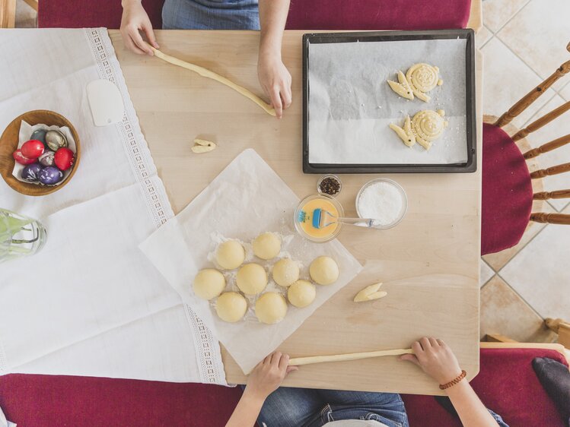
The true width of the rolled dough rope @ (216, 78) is 0.02 m.
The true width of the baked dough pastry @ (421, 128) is 0.10 m.
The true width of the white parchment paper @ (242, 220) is 0.47 m.
